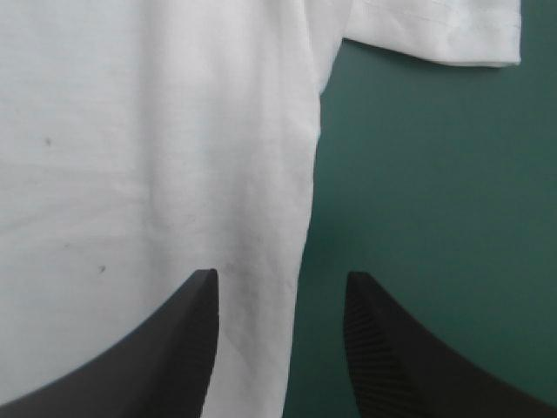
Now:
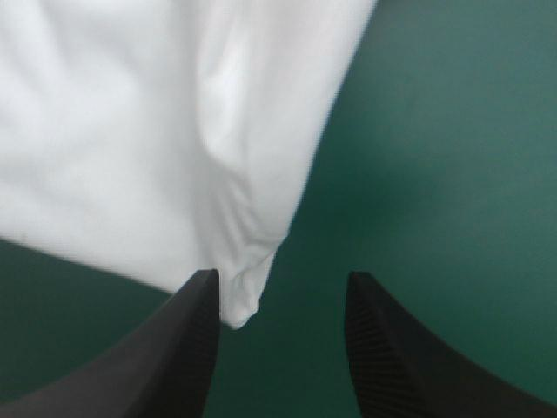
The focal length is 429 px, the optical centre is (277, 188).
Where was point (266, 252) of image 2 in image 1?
out of view
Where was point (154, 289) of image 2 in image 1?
out of view
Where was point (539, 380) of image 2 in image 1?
out of view
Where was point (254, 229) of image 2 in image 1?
out of view
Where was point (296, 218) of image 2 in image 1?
out of view
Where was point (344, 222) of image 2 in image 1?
out of view
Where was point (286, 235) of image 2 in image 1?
out of view
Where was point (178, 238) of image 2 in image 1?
out of view
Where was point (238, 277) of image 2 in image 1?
out of view
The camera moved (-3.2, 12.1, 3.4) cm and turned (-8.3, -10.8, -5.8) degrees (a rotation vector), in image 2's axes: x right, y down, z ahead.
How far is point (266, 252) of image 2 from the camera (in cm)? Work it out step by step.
Match in image 1: out of view, so can't triangulate
Depth: about 19.2 cm
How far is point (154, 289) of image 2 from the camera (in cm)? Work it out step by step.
Match in image 1: out of view, so can't triangulate
Depth: about 20.3 cm
